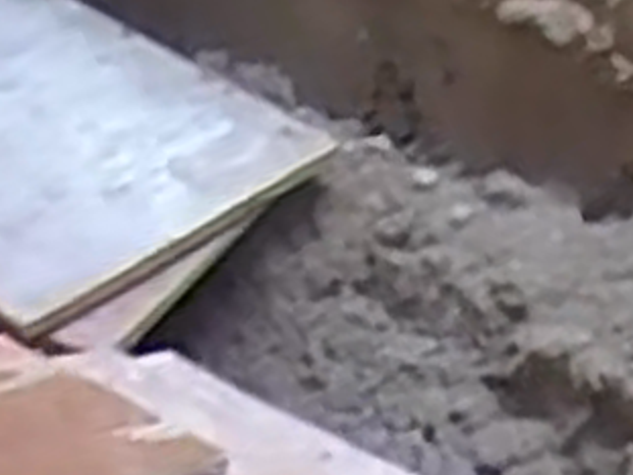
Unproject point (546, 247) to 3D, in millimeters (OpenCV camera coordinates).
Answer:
(170, 8, 1214)

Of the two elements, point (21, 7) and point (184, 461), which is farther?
point (21, 7)

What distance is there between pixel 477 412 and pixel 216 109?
1.099 ft

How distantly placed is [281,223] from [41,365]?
0.417m

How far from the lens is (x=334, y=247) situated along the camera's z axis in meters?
1.279

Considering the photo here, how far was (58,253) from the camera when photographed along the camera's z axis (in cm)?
119.8

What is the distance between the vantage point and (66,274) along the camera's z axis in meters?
1.198

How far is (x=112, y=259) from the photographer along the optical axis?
1216 millimetres

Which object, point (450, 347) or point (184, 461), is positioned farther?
point (450, 347)

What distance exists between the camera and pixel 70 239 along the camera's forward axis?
1.210 metres

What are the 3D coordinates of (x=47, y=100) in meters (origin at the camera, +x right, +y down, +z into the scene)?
(-0.229, -0.117, 1.357)

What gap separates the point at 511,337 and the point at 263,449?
1.249ft

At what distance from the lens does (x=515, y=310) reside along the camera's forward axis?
1.209 meters

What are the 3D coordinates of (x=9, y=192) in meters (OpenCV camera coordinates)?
(-0.242, -0.036, 1.250)

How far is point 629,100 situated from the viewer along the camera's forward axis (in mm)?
1180

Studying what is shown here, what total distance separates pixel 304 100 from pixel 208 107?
0.100 meters

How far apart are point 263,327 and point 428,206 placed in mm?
164

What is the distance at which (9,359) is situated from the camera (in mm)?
884

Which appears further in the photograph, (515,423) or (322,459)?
(515,423)

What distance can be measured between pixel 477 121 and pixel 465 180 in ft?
0.153

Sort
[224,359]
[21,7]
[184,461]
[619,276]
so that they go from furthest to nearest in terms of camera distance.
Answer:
1. [21,7]
2. [224,359]
3. [619,276]
4. [184,461]

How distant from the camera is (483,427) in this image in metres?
1.208

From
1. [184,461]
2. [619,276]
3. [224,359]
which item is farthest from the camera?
[224,359]
